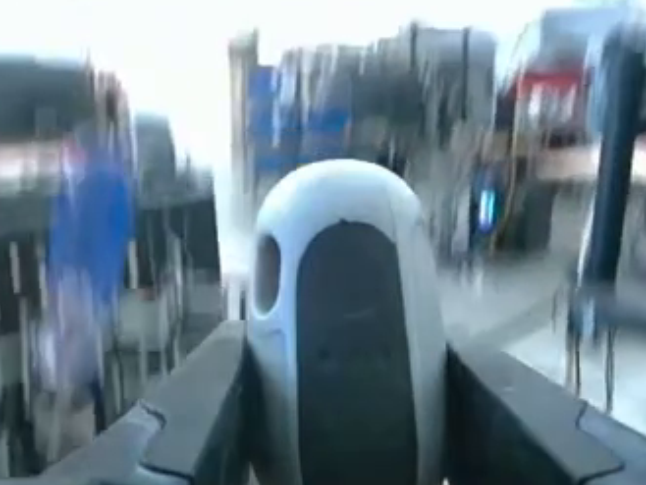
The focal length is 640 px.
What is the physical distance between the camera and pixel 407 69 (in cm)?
451.6

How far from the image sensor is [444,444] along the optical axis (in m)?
0.089

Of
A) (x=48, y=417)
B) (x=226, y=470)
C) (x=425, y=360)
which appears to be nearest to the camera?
(x=226, y=470)

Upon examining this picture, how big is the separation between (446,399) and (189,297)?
283mm

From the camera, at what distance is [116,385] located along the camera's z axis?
1.052 feet

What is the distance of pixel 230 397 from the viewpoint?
3.05 inches

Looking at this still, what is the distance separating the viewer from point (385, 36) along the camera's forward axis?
440.8 cm

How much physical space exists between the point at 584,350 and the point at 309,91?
11.328 ft

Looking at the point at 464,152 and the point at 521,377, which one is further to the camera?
the point at 464,152

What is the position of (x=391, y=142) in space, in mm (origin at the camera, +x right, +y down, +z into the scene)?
(477, -708, 4530)

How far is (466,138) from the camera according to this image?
181.95 inches

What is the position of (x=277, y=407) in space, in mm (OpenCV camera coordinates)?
(-6, 22, 85)

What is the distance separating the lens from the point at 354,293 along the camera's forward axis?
8.4 centimetres

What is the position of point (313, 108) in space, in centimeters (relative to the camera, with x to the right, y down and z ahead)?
(-7.4, -91.4, 435.6)

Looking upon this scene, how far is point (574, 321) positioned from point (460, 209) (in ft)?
11.893

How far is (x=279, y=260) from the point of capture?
0.085m

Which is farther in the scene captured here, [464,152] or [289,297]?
[464,152]

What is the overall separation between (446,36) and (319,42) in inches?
37.32

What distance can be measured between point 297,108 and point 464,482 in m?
4.338

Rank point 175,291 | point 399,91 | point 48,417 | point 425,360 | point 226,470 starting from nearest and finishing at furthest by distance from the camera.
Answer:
point 226,470
point 425,360
point 48,417
point 175,291
point 399,91

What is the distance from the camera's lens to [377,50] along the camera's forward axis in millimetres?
4438

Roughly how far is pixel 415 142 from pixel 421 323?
458.2 cm

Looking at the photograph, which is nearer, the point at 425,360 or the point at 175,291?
the point at 425,360
